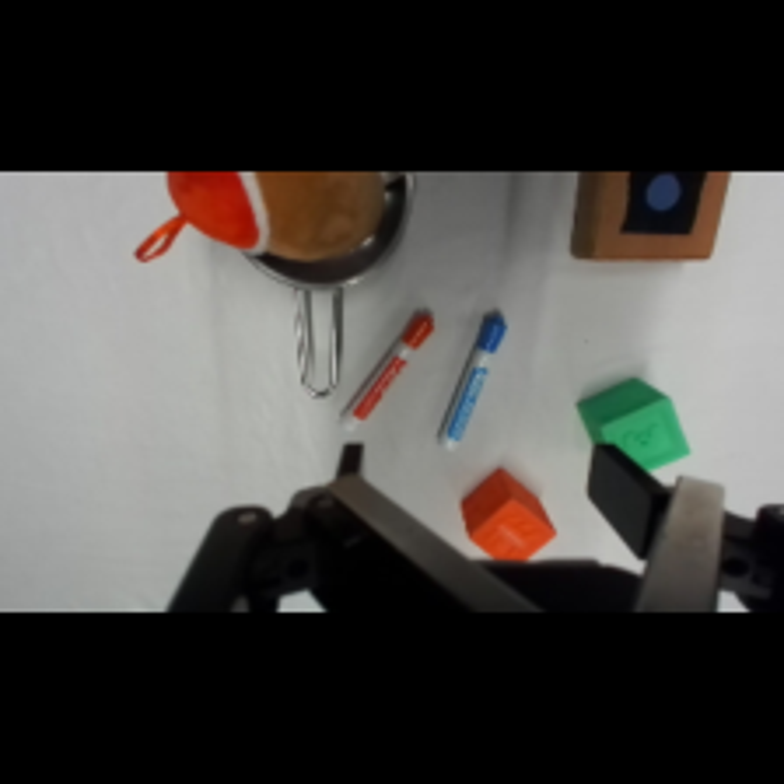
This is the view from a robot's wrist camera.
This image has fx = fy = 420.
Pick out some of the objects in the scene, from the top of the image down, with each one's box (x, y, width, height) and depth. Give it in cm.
brown wooden box: [574, 172, 158, 90]; 29.0 cm
metal pan: [245, 172, 171, 227]; 30.5 cm
brown plush toy: [136, 172, 249, 90]; 25.4 cm
red marker: [343, 312, 91, 118]; 34.6 cm
blue marker: [441, 315, 67, 137]; 34.5 cm
green block: [578, 378, 112, 91]; 33.6 cm
orange block: [462, 469, 94, 91]; 36.4 cm

